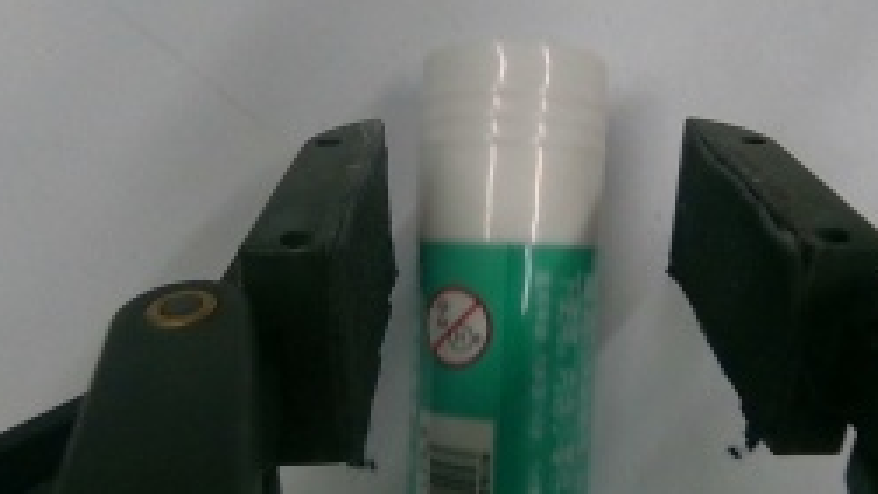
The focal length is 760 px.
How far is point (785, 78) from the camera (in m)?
0.120
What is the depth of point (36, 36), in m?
0.121
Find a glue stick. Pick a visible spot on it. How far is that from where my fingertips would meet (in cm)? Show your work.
Where the fingertips would meet: at (527, 199), depth ≈ 10.8 cm
Glue stick: at (515, 92), depth ≈ 9.6 cm
Forward = object depth − fingertip depth = 9.6 − 10.8 = -1.2 cm
Right of the fingertips ≈ -0.2 cm
Down from the fingertips ≈ -1.3 cm
Distance = √(forward² + right² + down²) = √((-1.2)² + (-0.2)² + (-1.3)²) = 1.8 cm
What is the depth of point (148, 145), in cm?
12.0
